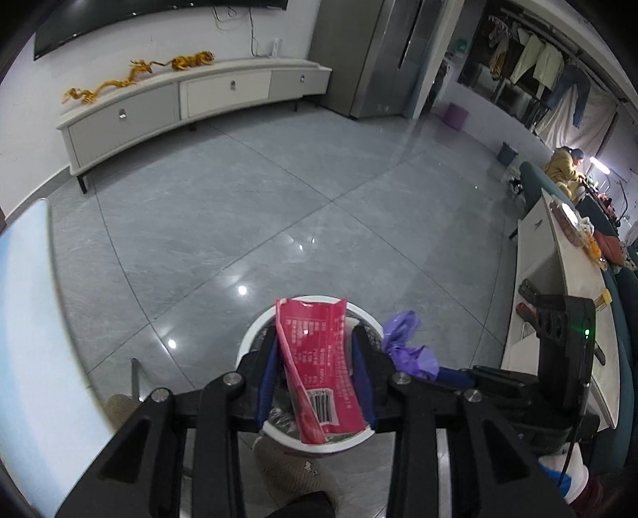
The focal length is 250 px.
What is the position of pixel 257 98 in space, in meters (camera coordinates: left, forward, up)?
(0.367, 1.233, 1.063)

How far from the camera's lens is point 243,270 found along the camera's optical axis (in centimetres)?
70.9

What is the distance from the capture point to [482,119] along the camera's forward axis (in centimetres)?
252.5

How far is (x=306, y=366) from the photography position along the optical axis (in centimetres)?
10.6

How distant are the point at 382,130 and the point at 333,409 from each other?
6.743 ft

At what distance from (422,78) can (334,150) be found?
1633 mm

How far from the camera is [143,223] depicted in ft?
2.39

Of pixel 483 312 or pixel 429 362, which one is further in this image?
pixel 483 312

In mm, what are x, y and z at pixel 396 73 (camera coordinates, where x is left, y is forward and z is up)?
(-671, 1488, 1631)

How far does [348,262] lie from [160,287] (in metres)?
0.60

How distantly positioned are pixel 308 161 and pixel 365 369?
120.3cm

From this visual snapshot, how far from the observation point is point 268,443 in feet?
1.36

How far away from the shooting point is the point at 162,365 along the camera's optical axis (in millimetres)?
494

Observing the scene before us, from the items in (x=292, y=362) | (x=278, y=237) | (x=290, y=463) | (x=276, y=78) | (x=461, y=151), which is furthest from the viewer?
(x=461, y=151)

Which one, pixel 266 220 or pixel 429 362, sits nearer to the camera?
pixel 429 362

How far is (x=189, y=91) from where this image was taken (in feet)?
2.87

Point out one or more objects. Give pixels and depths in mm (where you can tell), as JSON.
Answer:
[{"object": "grey tiled floor", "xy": [278, 199], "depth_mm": 924}, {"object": "knotted purple bag", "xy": [406, 351]}, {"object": "red wrapper", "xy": [319, 367], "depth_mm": 107}, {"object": "white bin", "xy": [255, 339]}]

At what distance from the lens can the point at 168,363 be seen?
0.50m
